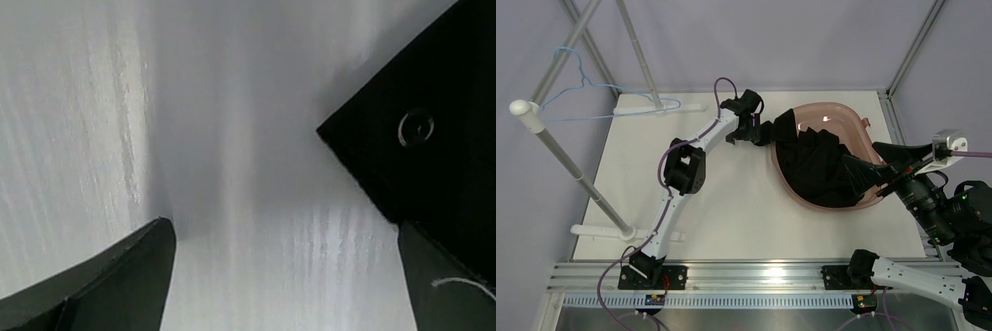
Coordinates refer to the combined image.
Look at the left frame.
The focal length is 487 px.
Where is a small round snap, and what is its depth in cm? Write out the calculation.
Pixel: (416, 126)
Edges: (416, 108), (416, 148)
Apparent size = 148 - 108 = 40 px
Physical size ≈ 1.1 cm
Distance from the camera = focal length · physical size / apparent size = 487 · 1.1 / 40 = 13.4 cm
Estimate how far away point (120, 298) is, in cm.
10.1
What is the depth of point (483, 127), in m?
0.13
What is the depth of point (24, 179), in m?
0.14
